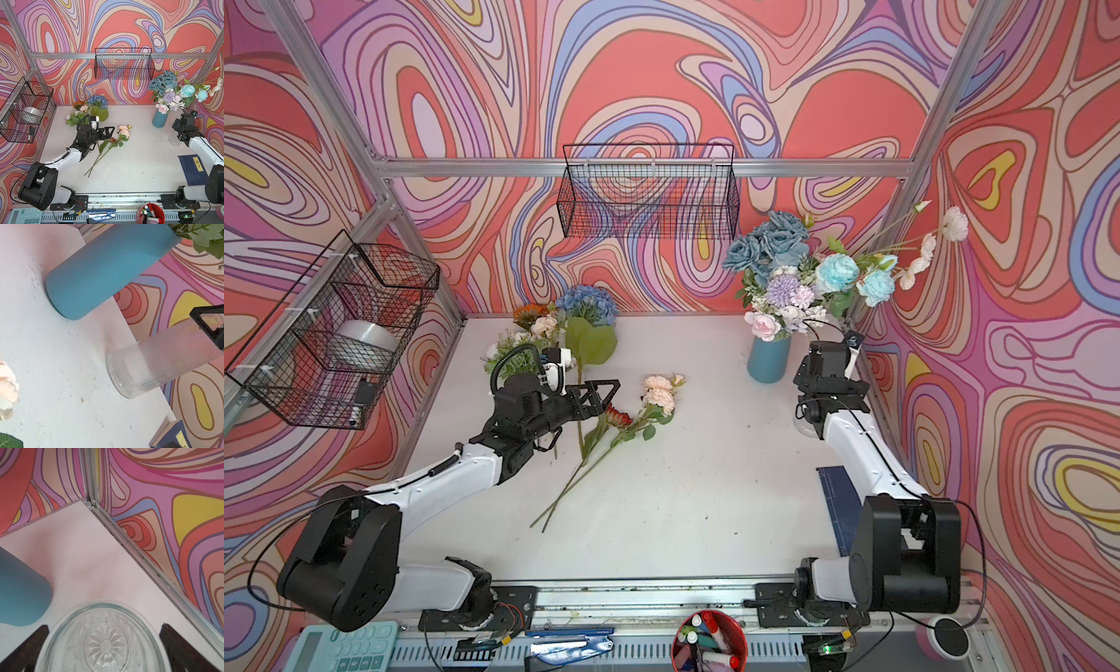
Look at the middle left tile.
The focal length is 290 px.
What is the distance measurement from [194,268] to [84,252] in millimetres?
360

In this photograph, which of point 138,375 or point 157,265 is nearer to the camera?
point 138,375

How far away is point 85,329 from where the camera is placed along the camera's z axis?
56.3 cm

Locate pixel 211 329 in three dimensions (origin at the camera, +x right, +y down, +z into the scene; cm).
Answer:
(13.0, -1.2, 47.4)

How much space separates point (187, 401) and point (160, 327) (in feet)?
0.56

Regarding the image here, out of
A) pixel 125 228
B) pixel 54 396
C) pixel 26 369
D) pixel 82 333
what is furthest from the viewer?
pixel 82 333

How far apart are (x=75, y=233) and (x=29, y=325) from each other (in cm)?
40.2

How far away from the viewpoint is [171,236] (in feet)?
1.41

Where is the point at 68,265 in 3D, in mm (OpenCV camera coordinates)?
(-73, -111, 481)

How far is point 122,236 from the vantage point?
17.27 inches

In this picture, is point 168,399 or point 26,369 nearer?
point 26,369

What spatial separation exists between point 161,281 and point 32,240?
363 mm

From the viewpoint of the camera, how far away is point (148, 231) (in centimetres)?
42.8

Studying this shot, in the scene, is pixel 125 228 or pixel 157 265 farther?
pixel 157 265

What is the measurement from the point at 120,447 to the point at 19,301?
0.26 meters

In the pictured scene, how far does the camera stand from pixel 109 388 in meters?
0.55

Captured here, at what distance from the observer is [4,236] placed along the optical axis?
46.3cm

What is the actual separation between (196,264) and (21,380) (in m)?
0.53

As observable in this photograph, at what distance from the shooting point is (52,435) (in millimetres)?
372

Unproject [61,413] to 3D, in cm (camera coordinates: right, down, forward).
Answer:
(-7.1, 9.8, 40.5)

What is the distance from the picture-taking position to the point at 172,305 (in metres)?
0.78

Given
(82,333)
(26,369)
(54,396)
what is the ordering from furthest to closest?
(82,333), (54,396), (26,369)

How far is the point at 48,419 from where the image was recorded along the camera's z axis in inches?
14.88
